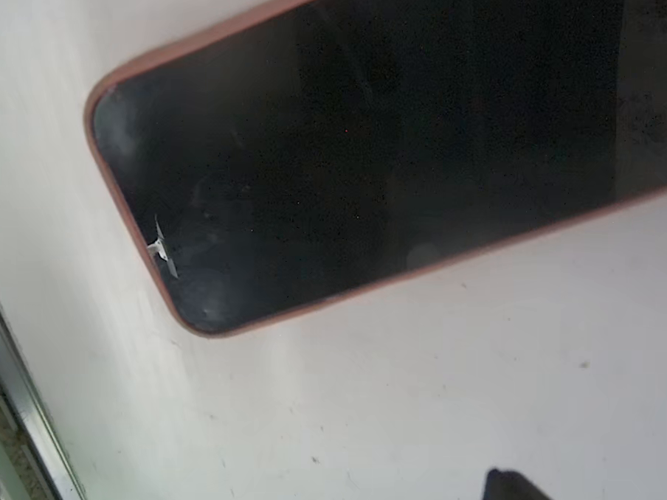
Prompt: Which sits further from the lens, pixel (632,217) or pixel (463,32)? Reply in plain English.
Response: Of pixel (463,32) and pixel (632,217), the more remote from the camera is pixel (632,217).

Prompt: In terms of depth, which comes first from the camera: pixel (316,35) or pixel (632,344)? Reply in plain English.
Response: In the comparison between pixel (316,35) and pixel (632,344), the closer to the camera is pixel (316,35).

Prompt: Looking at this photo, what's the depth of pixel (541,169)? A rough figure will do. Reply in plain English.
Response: Pixel (541,169) sits 13 cm from the camera.

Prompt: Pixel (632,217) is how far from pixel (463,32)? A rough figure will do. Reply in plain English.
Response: The Euclidean distance from pixel (463,32) to pixel (632,217) measures 8 cm.

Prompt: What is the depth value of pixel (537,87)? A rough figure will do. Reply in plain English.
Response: The camera is separated from pixel (537,87) by 12 cm.

